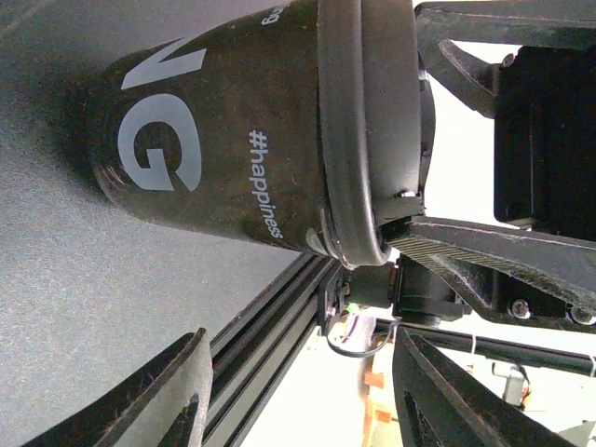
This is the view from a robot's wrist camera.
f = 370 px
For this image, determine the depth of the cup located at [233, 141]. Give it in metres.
Close to 0.088 m.
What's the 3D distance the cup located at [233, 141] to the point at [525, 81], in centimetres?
That's roughly 12.3 cm.
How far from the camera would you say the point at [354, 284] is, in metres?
Around 0.467 m.
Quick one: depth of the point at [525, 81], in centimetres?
About 14.2 cm from the camera.
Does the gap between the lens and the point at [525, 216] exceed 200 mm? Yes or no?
no
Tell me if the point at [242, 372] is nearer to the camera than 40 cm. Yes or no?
yes
